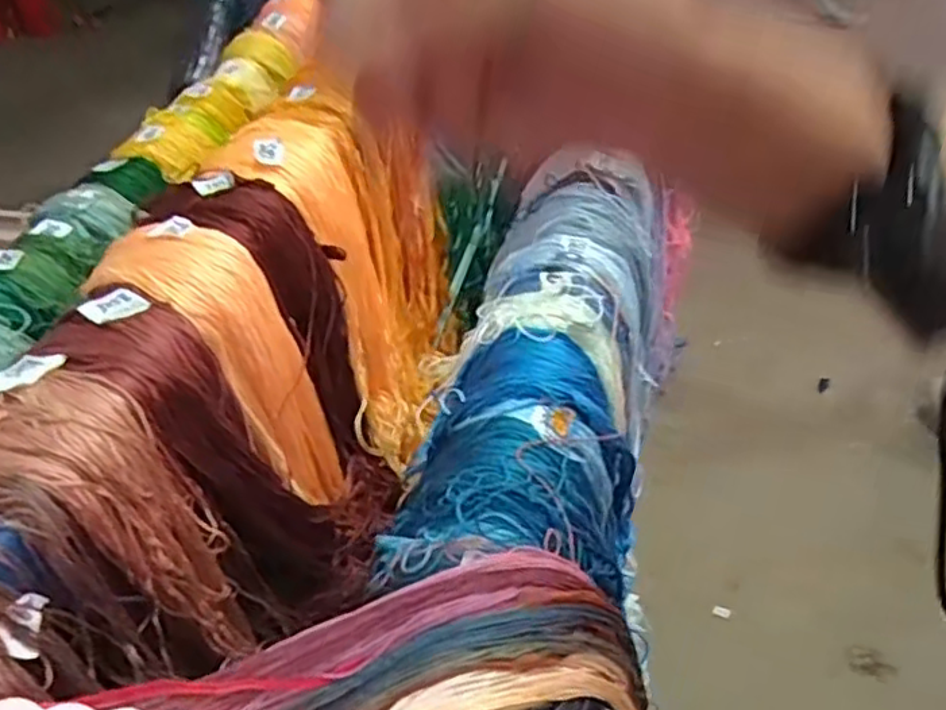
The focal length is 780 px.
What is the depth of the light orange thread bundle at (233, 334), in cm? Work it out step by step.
Edges: (103, 254), (346, 486)
Real size ≈ 18.7 cm
Size in the image = √((346 − 103)² + (486 − 254)²) = 336 px
Distance from the camera = focal length × real size ÷ size in the image = 780 × 18.7 ÷ 336 = 43.4 cm
